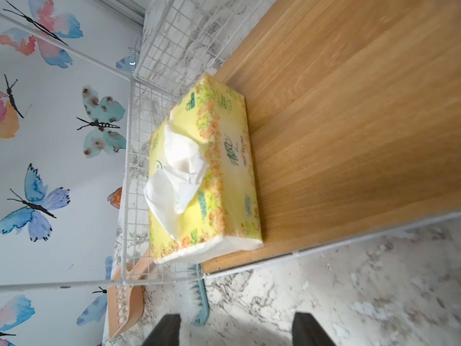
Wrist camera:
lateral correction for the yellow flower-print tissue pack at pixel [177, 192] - left
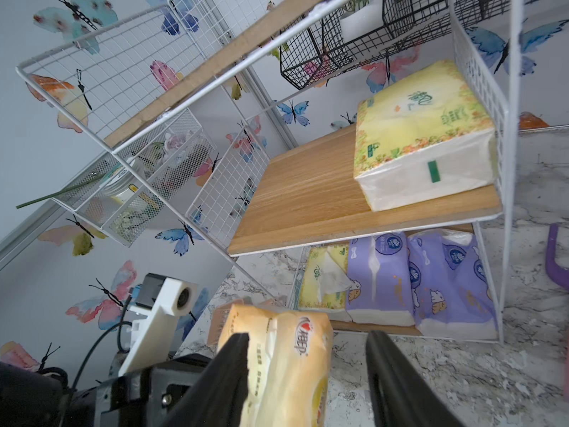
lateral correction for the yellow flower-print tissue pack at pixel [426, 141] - right
